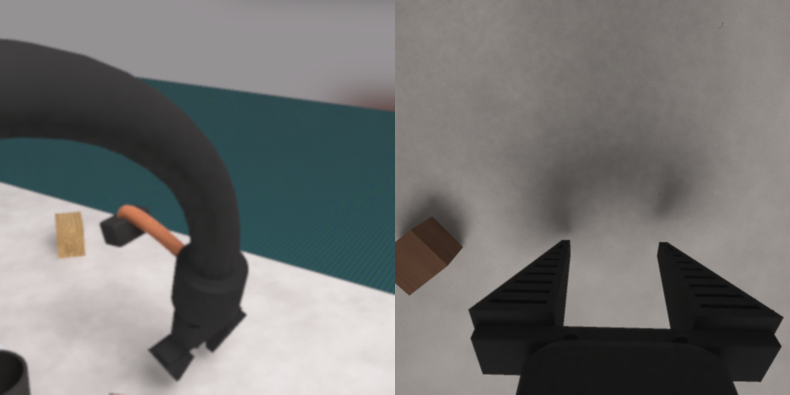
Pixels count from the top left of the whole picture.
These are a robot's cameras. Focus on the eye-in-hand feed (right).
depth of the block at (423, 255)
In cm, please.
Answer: The block at (423, 255) sits 12.0 cm from the camera.
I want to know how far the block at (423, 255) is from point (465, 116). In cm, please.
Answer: The estimated distance from point (465, 116) to the block at (423, 255) is 6.8 cm.
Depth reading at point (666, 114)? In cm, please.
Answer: Along the camera's viewing axis, point (666, 114) is 14.6 cm out.
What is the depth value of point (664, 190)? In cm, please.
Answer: The camera sees point (664, 190) at a depth of 15.5 cm.
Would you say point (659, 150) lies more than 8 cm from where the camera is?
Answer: Yes.
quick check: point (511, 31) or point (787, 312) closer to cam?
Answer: Between point (511, 31) and point (787, 312), the one more in the foreground is point (511, 31).
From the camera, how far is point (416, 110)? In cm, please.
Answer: The camera sees point (416, 110) at a depth of 12.7 cm.
